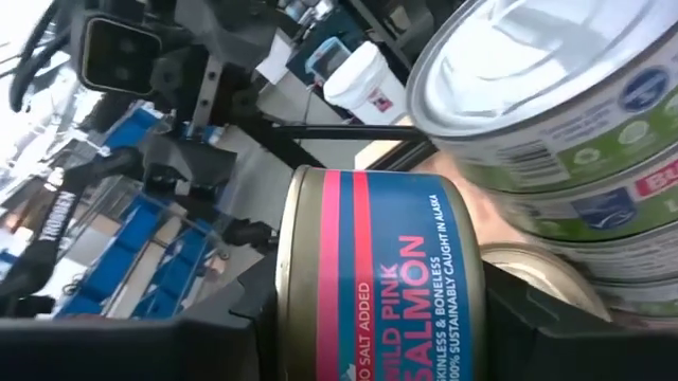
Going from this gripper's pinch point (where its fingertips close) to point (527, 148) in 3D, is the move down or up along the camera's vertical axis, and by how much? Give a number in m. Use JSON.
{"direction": "up", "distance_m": 0.029}

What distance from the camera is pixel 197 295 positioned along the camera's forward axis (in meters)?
3.682

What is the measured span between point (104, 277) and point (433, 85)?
399.1cm

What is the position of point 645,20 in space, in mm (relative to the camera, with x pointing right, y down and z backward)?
(61, -34, -68)

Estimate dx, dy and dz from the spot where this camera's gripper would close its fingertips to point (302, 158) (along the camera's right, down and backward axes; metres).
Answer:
(-0.083, -0.082, -0.538)

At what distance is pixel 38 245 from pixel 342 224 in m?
0.750

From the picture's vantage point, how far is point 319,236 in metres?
0.076

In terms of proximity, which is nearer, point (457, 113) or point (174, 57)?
point (457, 113)

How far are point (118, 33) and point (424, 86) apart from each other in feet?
0.702

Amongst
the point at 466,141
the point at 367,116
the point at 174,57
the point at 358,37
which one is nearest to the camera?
the point at 466,141

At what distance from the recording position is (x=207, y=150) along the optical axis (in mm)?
248

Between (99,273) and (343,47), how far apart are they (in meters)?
3.066

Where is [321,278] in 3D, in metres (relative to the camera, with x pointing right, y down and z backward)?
(-0.004, 0.018, -0.071)

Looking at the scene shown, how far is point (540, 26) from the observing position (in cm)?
8.6

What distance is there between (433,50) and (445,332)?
0.333ft

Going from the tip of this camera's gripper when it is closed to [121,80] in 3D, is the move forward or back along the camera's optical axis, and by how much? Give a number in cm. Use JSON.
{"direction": "forward", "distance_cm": 12.4}

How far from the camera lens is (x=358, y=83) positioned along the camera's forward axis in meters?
2.298

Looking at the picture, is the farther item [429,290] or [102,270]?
[102,270]

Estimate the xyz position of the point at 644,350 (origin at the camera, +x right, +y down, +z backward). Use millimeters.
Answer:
(36, 19, -40)

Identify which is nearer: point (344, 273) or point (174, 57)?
point (344, 273)

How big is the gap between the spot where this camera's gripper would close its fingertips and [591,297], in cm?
7.2

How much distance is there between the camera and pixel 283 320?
0.069 m

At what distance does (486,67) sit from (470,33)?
22 mm

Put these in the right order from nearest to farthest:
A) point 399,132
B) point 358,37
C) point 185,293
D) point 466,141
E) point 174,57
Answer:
1. point 466,141
2. point 174,57
3. point 399,132
4. point 358,37
5. point 185,293

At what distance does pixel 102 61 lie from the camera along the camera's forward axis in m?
0.225

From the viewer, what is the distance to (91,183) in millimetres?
644

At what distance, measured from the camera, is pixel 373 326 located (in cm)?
6.9
